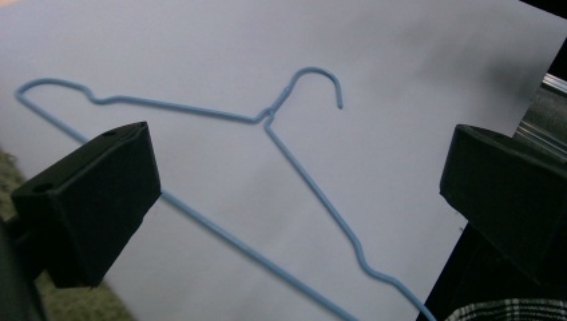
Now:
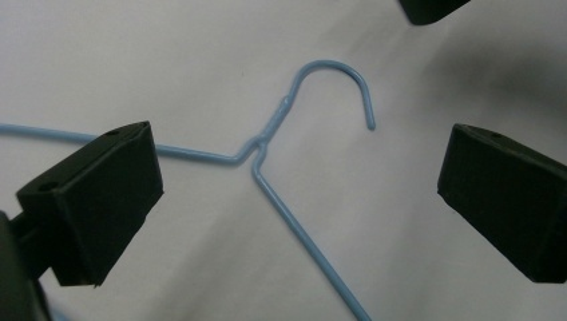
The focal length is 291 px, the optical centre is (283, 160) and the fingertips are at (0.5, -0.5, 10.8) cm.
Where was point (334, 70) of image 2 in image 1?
[319, 73]
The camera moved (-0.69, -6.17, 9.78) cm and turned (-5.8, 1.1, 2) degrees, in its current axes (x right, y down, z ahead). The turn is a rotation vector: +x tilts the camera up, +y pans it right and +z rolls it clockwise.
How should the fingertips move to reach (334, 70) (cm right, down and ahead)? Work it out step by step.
Same point in image 1: (319, 73)
Lens distortion: small
Corrected for the turn = (319, 73) rotated by (5.8, -1.1, -2) degrees = (311, 39)
Disparity in y = 39 - 70 = -31 px
Pixels from centre = 39 - 160 = -121 px
Depth = (focal length * move down - pixels from centre * move ahead) / disparity = (291 * (-6.17) - (-121) * 9.78) / (-31) = (-1795.47 - (-1183.38)) / (-31) = -612.09 / (-31) = 19.7 cm
Right of the camera = (x - centre x) * depth / focal length = (334 - 283) * 19.7 / 291 = 3.5 cm
Down from the camera = (y - centre y) * depth / focal length = (70 - 160) * 19.7 / 291 = -6.1 cm
Offset = (right, down, depth) - fingertips = (3.5, -6.1, 19.7) - (0.5, -0.5, 10.8) = (3.0, -5.6, 8.9) cm
Is that point where the fingertips would close? no
